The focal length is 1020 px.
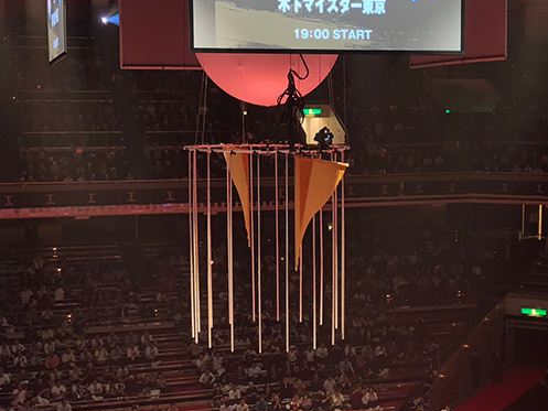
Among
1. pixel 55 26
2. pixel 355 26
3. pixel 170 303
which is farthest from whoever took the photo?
pixel 170 303

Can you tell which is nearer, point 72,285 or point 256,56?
point 256,56

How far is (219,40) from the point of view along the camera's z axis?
1134cm

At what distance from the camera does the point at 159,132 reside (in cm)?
3362

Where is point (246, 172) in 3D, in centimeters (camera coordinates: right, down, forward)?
(-38, -46, 1467)

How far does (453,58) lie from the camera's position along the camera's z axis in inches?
498

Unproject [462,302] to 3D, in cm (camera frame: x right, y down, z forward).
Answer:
(616, 316, 3285)

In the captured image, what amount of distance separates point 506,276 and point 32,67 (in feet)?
56.6

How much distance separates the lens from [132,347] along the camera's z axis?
2815 cm

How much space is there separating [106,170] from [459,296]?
1197 centimetres

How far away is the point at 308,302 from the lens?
99.1 ft

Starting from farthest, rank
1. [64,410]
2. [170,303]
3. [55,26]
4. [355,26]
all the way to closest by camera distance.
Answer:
1. [170,303]
2. [64,410]
3. [55,26]
4. [355,26]

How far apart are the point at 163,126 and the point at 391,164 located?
300 inches

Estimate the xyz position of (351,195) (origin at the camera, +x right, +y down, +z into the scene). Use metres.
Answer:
(2.52, -0.31, 33.21)

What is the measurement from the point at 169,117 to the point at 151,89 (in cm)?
186

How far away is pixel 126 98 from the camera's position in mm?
34582

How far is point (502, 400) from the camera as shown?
30.3 metres

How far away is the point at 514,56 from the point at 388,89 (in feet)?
16.1

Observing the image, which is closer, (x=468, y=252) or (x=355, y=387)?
(x=355, y=387)

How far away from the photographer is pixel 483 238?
3703 cm

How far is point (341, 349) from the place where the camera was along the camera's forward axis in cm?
2920

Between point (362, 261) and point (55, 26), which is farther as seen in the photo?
point (362, 261)

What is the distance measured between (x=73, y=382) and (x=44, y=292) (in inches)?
172
